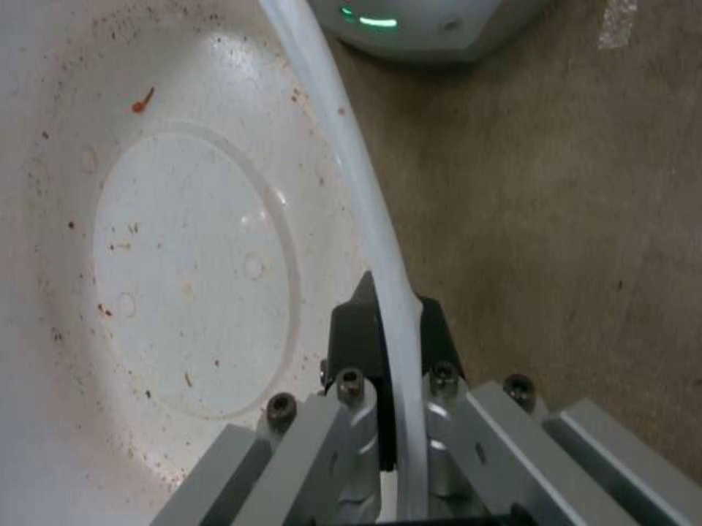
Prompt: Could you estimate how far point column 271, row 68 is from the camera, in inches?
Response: 5.6 inches

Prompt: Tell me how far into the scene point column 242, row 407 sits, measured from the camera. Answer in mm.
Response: 170 millimeters

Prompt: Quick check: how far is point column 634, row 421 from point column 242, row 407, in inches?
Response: 27.3 inches

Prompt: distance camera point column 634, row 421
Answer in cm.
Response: 59.1 centimeters

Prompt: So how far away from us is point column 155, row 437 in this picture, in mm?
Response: 179 millimeters

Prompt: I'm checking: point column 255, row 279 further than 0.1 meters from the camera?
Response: Yes

